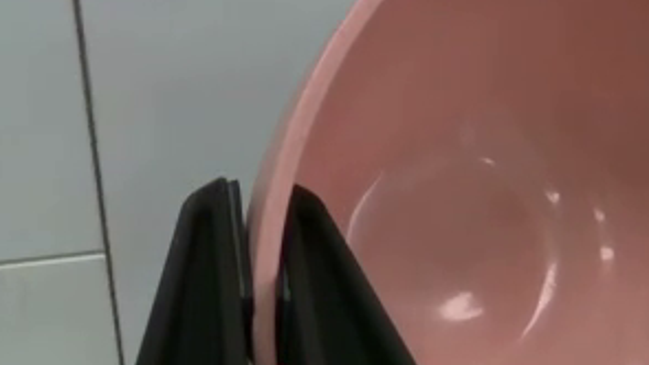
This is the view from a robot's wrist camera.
Give me the direct distance from the spot at pixel (x=504, y=346) to the pink bowl at (x=603, y=218). I need it in cm. Just the number. 3.8
Distance of the pink bowl at (x=603, y=218) from the lens? I need it in cm. Just the number. 18.4
For the spot at pixel (x=394, y=45) and the spot at pixel (x=410, y=161), whose distance to the camera is larger? spot at pixel (x=410, y=161)
the depth at the spot at pixel (x=278, y=34)? I need it in cm. Just the number. 32.1
Which is nearest the camera out of the spot at pixel (x=359, y=93) and the spot at pixel (x=12, y=322)? spot at pixel (x=359, y=93)
What's the z-distance of the spot at pixel (x=520, y=201) from the camera? I need it in cm. Just the number. 18.1
What's the distance to the spot at pixel (x=504, y=346) from the camera position? I need it in cm. Just the number. 18.0
what's the real distance the spot at pixel (x=520, y=201) to the spot at pixel (x=278, y=34)
I need it in cm. Just the number. 16.9
